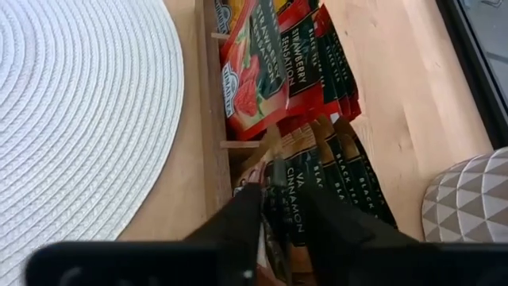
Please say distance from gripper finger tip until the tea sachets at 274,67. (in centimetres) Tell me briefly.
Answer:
Right now, the tea sachets at 274,67 is 5.3cm from the gripper tips.
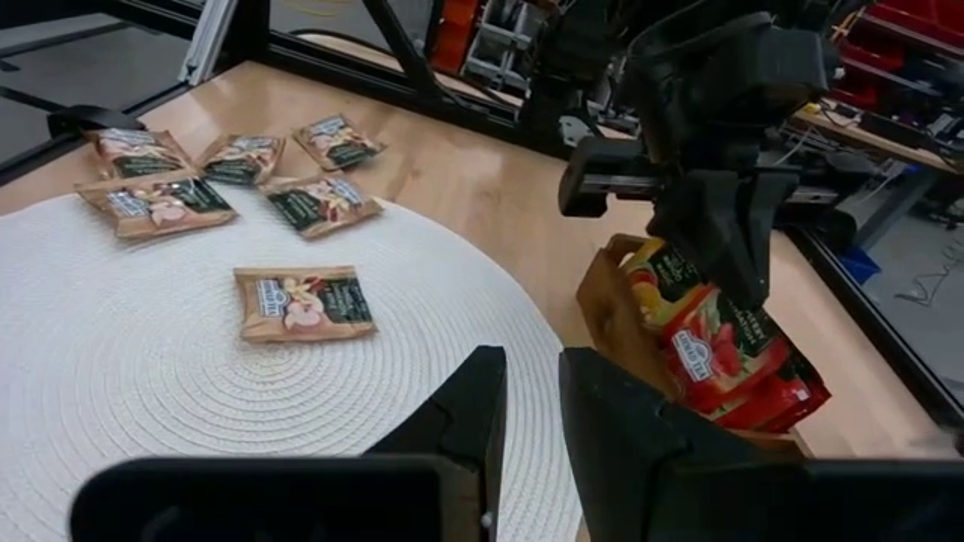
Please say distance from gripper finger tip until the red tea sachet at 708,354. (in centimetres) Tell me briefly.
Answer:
Right now, the red tea sachet at 708,354 is 21.3cm from the gripper tips.
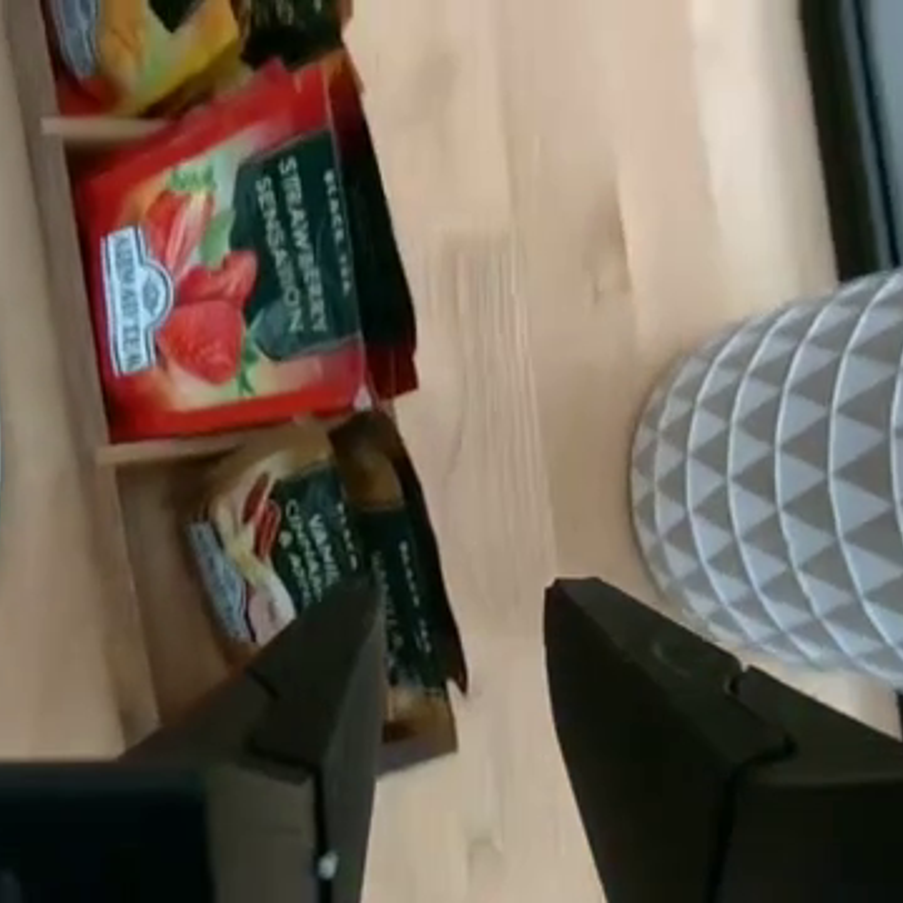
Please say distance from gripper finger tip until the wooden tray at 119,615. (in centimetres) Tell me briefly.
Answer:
Right now, the wooden tray at 119,615 is 14.1cm from the gripper tips.
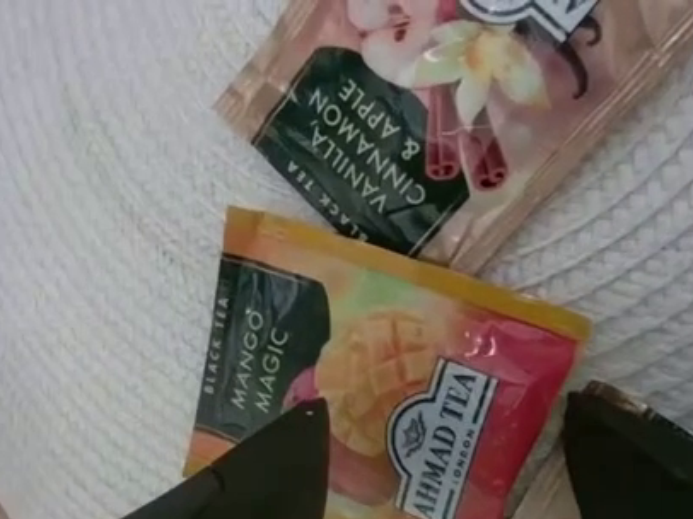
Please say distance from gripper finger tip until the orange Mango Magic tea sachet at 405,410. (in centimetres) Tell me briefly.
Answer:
Right now, the orange Mango Magic tea sachet at 405,410 is 0.8cm from the gripper tips.
